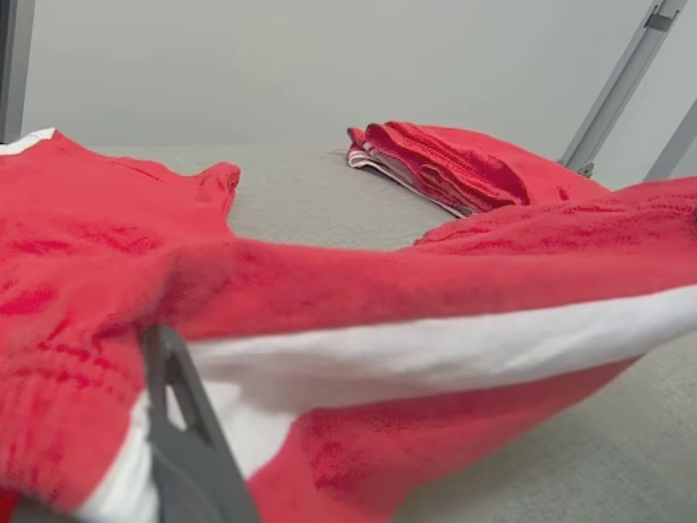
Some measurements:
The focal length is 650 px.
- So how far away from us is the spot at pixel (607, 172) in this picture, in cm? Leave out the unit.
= 134.9
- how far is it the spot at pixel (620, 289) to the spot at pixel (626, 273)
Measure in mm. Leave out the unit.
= 5
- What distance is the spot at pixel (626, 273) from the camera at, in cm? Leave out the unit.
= 20.8
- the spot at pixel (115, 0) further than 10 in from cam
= Yes
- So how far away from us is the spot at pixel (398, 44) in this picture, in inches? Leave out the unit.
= 38.0
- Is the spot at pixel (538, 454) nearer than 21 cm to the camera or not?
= No
